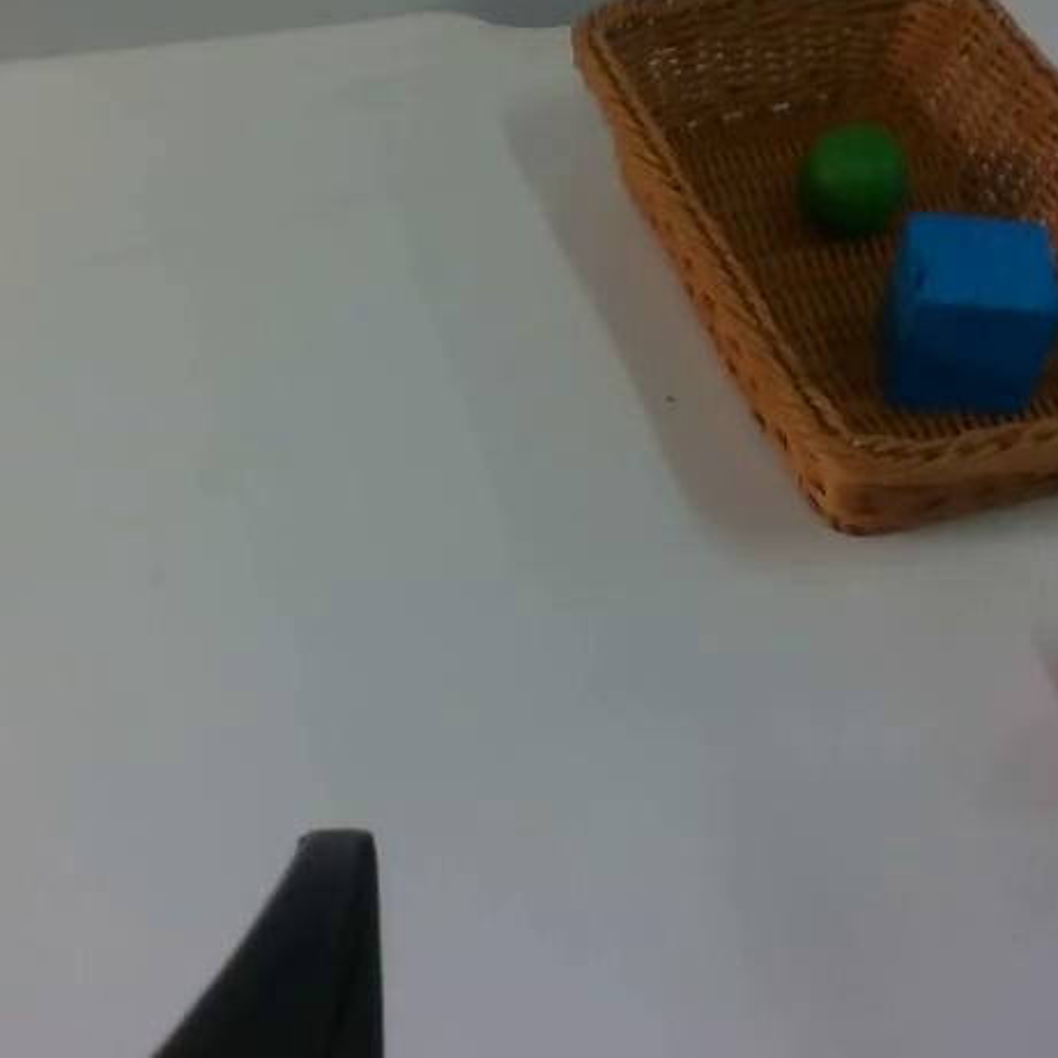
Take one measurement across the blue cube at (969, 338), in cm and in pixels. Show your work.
Real size ~ 7.0 cm
Endpoints: (964, 409), (978, 217)
Size in the image = sqrt((978 - 964)**2 + (409 - 217)**2) = 193 px
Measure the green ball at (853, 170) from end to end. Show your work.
Real size ~ 4.4 cm
Endpoints: (853, 125), (853, 235)
Size in the image = 235 - 125 = 110 px
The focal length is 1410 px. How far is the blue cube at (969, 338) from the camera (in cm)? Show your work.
Depth = focal length * real size / size in the image = 1410 * 7.0 / 193 = 51.1 cm
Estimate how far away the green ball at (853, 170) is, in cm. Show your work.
Depth = focal length * real size / size in the image = 1410 * 4.4 / 110 = 56.4 cm
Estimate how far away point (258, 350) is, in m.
0.583
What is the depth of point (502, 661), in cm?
47.9
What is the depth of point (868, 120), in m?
0.653
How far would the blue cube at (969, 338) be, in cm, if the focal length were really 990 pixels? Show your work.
Depth = focal length * real size / size in the image = 990 * 7.0 / 193 = 35.9 cm
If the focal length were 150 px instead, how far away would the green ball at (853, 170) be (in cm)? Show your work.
Depth = focal length * real size / size in the image = 150 * 4.4 / 110 = 6.0 cm
